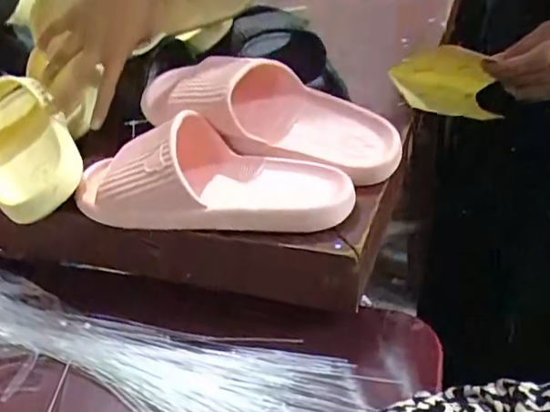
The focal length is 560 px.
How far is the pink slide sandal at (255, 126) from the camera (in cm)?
54.2
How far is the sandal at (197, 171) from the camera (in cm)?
50.3
